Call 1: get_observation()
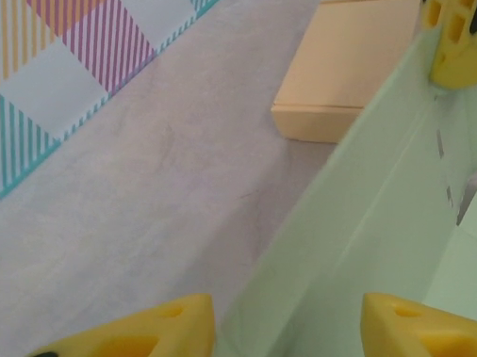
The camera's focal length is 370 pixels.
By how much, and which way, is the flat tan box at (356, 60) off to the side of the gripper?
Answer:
Right by 6.1 centimetres.
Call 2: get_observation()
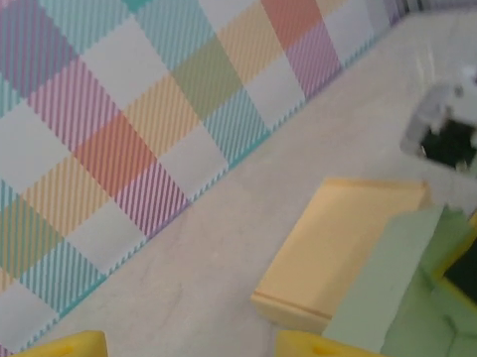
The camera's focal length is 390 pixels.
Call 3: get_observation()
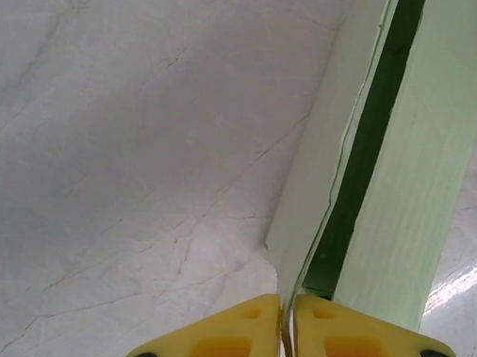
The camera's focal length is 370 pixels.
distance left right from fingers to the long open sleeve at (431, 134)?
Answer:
Right by 4.7 centimetres.
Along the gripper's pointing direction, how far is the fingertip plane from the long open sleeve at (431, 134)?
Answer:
About 4.6 centimetres.
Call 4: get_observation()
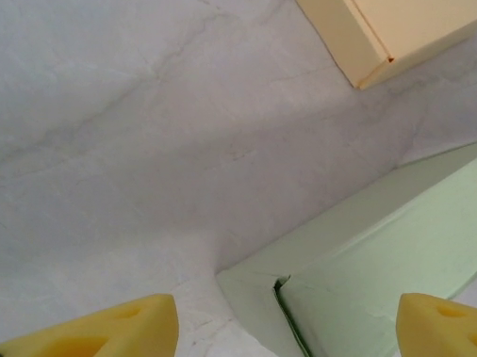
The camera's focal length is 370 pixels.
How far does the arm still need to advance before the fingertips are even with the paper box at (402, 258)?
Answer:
About 4.0 centimetres.
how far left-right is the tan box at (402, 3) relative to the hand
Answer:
Right by 8.3 centimetres.
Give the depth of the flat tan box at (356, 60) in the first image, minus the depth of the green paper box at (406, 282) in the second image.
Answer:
11.7 centimetres.
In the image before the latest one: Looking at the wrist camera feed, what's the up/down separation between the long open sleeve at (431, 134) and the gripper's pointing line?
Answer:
Up by 3.1 centimetres.
